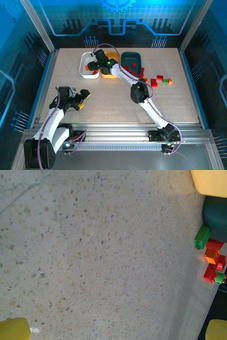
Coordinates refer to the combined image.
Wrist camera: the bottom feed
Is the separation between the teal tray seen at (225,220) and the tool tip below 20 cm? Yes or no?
no
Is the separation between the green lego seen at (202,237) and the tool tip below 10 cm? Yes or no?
no
